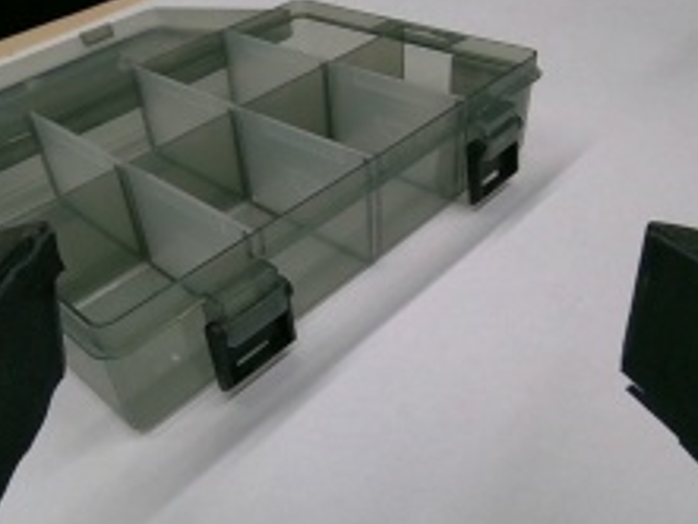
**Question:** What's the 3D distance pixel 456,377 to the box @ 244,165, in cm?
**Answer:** ~11 centimetres

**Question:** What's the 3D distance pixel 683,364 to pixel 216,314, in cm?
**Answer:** ~11 centimetres

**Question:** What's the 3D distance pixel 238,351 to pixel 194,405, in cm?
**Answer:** ~2 centimetres

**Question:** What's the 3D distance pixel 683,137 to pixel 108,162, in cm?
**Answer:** ~23 centimetres

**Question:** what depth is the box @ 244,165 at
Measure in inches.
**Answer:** Its depth is about 10 inches.

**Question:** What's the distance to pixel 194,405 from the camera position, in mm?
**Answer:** Close to 185 millimetres.

